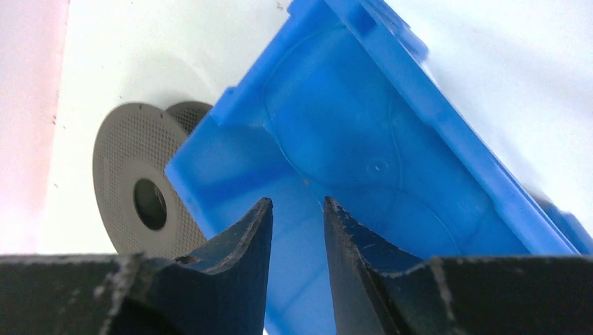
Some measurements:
[INFO] nearer of the spot at pixel [305, 247] and the spot at pixel [359, 26]: The spot at pixel [359, 26]
[INFO] nearest to cam (the spot at pixel [147, 153]|the spot at pixel [487, 227]): The spot at pixel [487, 227]
[INFO] the spot at pixel [391, 116] camera range: 224 mm
[INFO] the spot at pixel [360, 58] z-depth: 227 mm
[INFO] viewer distance to the spot at pixel [282, 46]: 210 mm
[INFO] the spot at pixel [391, 116]–the spot at pixel [359, 26] distance: 117 mm
